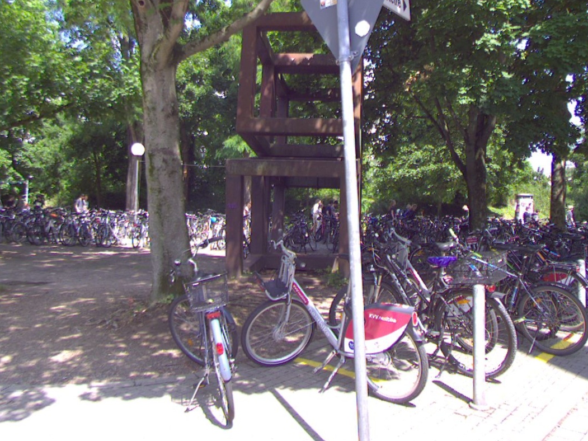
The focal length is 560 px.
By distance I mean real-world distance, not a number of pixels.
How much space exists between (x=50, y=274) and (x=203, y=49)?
270 inches

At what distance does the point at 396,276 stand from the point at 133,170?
73.9ft

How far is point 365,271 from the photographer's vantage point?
1140cm

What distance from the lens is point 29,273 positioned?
1104 cm

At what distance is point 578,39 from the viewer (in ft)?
29.3

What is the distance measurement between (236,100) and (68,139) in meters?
10.5

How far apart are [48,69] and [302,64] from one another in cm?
551

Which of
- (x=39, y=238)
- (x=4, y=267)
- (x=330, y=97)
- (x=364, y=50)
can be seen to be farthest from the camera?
(x=39, y=238)

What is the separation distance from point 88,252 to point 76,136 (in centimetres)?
1906

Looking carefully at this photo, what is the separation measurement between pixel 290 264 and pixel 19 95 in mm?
7353

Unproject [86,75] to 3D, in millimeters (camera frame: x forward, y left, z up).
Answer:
(12535, 4795, 3216)

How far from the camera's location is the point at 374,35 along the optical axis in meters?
2.91

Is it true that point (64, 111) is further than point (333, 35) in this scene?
Yes

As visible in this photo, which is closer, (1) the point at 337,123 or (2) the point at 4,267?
(1) the point at 337,123

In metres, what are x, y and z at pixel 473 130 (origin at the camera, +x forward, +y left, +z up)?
(12.60, -4.07, 1.97)

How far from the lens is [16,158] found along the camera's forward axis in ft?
132

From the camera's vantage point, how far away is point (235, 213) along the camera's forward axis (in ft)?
30.8

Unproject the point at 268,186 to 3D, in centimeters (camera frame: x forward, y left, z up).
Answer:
(1188, 55, 70)

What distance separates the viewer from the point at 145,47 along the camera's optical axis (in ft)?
19.6

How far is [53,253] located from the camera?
49.9ft

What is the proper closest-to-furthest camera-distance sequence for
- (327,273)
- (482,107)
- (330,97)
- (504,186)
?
(482,107), (327,273), (330,97), (504,186)

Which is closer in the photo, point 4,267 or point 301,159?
point 301,159

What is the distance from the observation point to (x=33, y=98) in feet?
41.1
